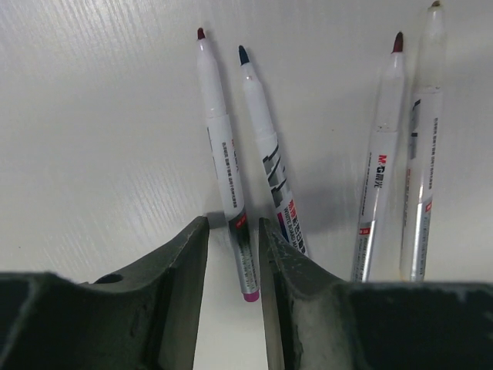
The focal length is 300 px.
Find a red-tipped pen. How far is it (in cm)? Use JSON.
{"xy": [230, 185], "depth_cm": 13.4}
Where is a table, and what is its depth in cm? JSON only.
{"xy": [93, 116], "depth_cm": 13.2}
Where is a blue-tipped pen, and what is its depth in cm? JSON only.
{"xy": [269, 169], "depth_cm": 13.0}
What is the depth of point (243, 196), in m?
0.143
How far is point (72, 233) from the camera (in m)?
0.159
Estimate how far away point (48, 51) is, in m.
0.122
